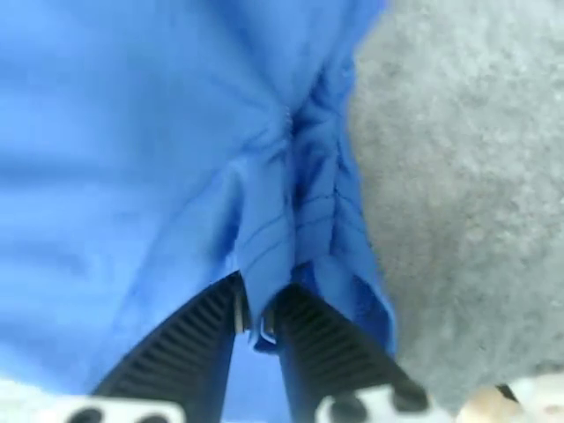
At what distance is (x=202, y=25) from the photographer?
120 mm

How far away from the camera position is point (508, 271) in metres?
0.14

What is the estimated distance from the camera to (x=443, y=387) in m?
0.16

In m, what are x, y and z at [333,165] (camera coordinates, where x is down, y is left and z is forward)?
(-0.015, -0.017, 0.129)

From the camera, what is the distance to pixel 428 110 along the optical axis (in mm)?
129

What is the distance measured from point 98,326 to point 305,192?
9.4cm

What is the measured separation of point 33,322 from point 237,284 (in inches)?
3.40

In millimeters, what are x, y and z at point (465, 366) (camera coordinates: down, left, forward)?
(59, -71, 153)

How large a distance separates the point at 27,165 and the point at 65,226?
24 millimetres

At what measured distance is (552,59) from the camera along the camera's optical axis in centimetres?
12.0

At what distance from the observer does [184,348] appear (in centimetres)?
9.5

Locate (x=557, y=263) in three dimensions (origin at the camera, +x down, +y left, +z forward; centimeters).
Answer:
(1.8, -9.6, 13.8)

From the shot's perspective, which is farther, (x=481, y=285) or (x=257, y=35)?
(x=481, y=285)

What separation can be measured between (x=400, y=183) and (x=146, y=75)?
0.09 metres

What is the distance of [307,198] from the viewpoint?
0.429ft

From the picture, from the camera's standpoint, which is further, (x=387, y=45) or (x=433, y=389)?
(x=433, y=389)

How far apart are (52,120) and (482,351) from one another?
0.570 feet

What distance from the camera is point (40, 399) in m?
0.19

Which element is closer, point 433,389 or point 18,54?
point 18,54

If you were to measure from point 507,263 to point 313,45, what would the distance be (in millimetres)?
100

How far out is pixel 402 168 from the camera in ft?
0.45
